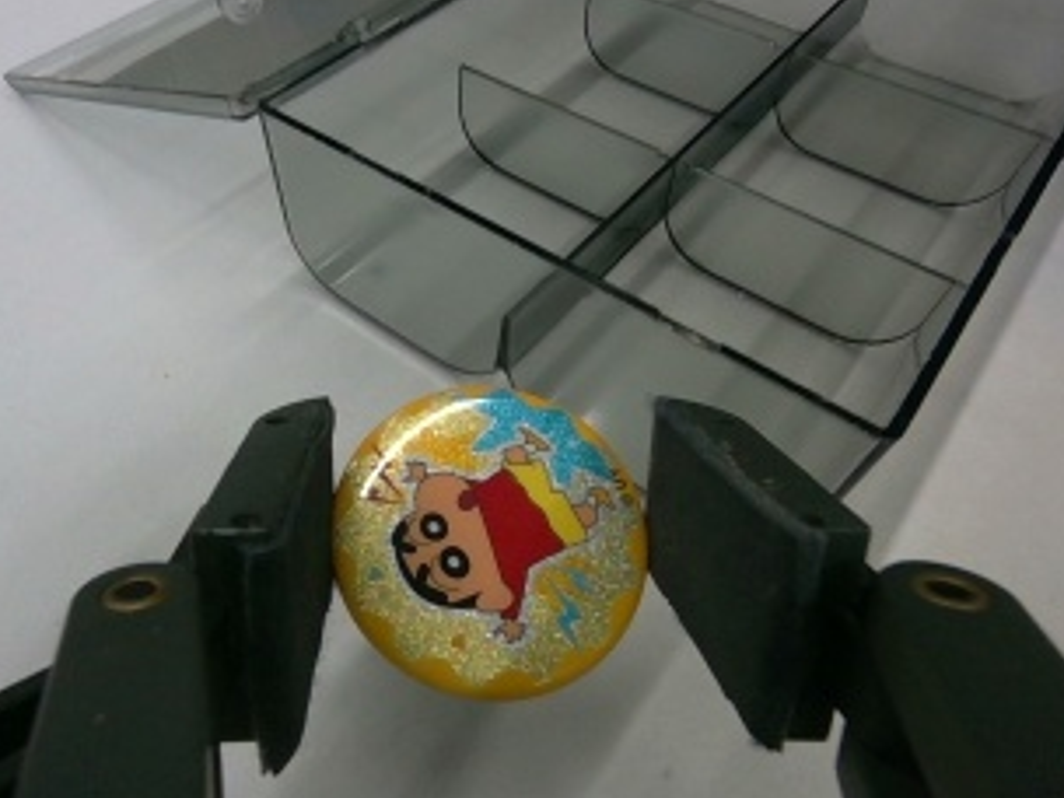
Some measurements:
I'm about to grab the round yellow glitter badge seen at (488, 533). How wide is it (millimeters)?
About 37mm
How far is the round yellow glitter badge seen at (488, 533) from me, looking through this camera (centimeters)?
About 8.8cm
